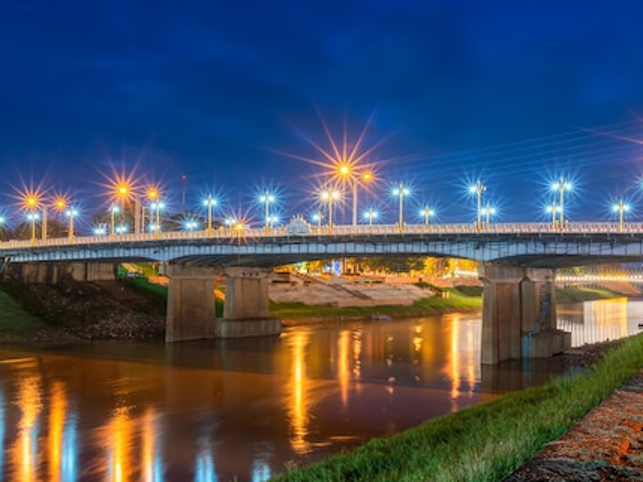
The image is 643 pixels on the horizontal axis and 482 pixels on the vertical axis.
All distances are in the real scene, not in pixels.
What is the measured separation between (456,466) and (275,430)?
1810 centimetres

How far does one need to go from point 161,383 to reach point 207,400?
22.0ft

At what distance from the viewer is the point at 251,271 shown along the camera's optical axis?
7326 centimetres

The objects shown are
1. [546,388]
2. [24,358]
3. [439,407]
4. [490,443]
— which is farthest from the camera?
[24,358]

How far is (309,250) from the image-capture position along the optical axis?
61.9m

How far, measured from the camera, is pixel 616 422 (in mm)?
9168

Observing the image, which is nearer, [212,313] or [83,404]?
[83,404]

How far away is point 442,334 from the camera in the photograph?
71455 millimetres

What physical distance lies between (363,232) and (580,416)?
46.9m

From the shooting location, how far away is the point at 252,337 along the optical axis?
68947 mm

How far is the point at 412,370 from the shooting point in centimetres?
4412

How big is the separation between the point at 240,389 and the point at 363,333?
1426 inches

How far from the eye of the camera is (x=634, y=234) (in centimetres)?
4606

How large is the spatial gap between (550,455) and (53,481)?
54.7 ft

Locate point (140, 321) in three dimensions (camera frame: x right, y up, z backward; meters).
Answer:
(-20.29, -9.05, -74.46)

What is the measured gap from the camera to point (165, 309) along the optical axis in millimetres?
79924

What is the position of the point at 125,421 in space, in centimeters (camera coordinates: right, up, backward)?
(-849, -785, -2861)

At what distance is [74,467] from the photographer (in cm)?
2106

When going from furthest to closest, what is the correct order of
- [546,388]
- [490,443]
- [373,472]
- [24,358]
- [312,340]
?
[312,340], [24,358], [546,388], [373,472], [490,443]

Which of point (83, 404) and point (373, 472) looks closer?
point (373, 472)

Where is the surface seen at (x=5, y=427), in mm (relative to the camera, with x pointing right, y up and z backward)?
(-13047, -7736, -27549)

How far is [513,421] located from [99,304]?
224ft

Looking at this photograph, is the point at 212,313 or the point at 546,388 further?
the point at 212,313
